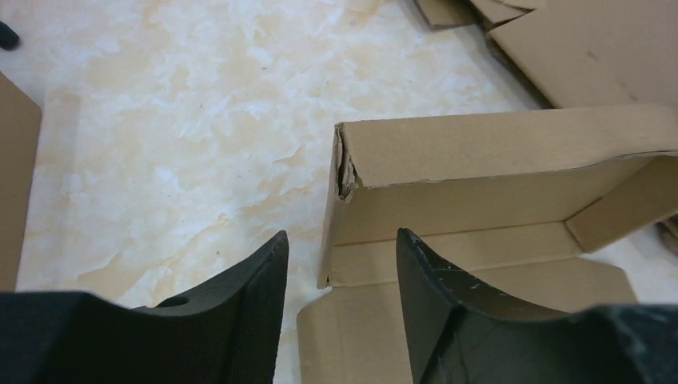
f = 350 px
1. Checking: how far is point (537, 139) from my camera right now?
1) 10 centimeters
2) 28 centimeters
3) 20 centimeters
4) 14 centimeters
4
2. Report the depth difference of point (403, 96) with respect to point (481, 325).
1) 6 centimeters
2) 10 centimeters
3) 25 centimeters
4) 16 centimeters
3
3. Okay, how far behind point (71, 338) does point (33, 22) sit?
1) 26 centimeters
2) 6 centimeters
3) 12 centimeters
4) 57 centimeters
1
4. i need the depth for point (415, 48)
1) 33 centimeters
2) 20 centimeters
1
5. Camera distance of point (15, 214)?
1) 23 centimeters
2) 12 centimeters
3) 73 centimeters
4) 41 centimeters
1
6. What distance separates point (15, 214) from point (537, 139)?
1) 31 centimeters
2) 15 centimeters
1
